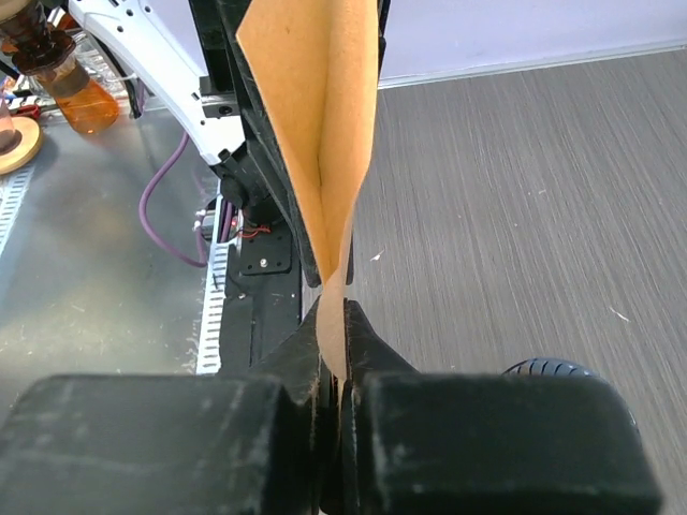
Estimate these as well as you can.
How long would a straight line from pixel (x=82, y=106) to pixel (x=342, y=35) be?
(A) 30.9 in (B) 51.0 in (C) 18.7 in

(A)

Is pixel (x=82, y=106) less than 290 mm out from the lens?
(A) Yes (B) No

(B)

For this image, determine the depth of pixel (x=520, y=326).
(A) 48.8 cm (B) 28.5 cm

(A)

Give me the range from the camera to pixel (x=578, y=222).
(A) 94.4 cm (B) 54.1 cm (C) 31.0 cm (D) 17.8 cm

(B)

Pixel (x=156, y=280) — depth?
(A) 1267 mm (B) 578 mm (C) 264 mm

(B)

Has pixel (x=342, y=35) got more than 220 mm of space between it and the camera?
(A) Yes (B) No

(B)

